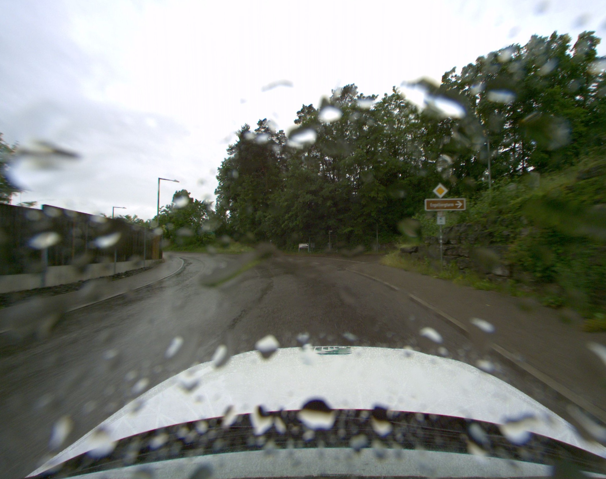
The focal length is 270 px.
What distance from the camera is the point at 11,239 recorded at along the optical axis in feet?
28.4

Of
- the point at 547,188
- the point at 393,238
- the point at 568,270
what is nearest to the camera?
the point at 568,270

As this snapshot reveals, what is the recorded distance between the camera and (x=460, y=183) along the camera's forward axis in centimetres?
2251

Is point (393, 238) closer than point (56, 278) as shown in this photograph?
No

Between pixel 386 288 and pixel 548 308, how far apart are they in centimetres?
434

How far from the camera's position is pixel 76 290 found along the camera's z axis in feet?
30.2

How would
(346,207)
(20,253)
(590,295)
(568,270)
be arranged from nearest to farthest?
(590,295), (568,270), (20,253), (346,207)

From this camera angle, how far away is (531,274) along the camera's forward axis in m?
5.73

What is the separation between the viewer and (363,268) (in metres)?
14.5

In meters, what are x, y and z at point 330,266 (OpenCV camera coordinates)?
(1.82, 1.65, 17.10)

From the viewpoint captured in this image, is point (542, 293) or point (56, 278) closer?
point (542, 293)

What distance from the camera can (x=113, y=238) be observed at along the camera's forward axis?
44.3 ft

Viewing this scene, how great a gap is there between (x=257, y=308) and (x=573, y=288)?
6.42 metres

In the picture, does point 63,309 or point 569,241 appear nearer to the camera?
point 569,241

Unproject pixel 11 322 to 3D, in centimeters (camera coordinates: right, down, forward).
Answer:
(-574, 162, 591)

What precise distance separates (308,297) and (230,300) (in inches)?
83.6

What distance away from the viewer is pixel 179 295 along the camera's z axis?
8.50 metres

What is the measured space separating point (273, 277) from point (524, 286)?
916 cm

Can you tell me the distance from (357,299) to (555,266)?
14.3 feet

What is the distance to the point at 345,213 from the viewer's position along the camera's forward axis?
30.5 meters

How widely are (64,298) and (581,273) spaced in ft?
40.6

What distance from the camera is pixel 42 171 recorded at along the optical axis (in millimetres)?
8830

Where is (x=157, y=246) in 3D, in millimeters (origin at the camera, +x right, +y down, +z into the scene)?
(-10217, 498, 20376)
